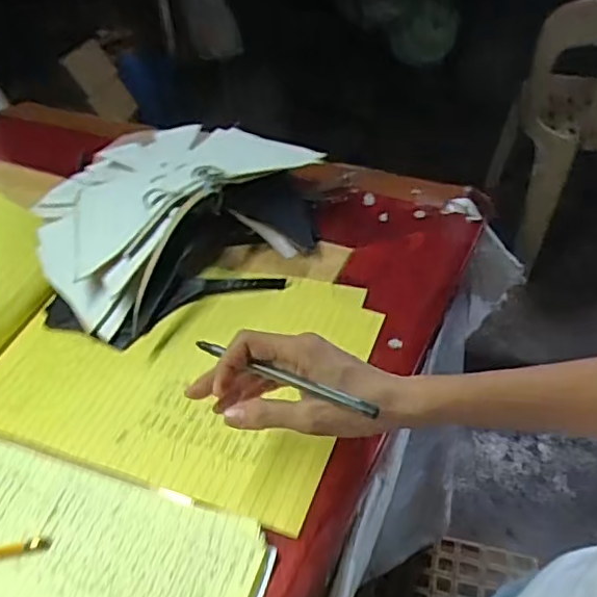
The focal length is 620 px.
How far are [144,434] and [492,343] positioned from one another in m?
1.229

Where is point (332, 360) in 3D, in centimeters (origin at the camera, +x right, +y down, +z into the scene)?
(2.2, 4.0, 40.2)

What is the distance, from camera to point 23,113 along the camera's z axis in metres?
0.971

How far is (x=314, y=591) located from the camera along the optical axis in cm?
42.7

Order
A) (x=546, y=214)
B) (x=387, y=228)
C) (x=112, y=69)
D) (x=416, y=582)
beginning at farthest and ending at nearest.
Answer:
(x=112, y=69), (x=546, y=214), (x=416, y=582), (x=387, y=228)

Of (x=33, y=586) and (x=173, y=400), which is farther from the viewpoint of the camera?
(x=173, y=400)

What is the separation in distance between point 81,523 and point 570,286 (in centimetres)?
155.1

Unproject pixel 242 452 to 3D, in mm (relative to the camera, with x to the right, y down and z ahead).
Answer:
(-43, 120, 478)

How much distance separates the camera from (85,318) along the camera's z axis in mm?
582

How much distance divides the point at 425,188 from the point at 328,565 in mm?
455

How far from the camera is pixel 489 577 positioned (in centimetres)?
106.2

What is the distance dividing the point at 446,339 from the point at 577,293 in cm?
112.2

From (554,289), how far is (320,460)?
1.417 m

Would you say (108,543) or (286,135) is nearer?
(108,543)

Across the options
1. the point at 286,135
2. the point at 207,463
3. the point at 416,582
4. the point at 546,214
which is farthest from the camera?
the point at 286,135

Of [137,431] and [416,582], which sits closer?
[137,431]

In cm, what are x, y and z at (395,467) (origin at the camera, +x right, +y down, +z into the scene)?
(7.9, 13.7, 50.0)

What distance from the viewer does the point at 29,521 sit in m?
0.449

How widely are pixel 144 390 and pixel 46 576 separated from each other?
0.530 feet

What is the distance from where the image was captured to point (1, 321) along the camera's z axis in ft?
1.895

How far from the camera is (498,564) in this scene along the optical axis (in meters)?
1.076

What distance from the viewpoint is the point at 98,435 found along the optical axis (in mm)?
506

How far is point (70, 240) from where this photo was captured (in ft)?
2.041
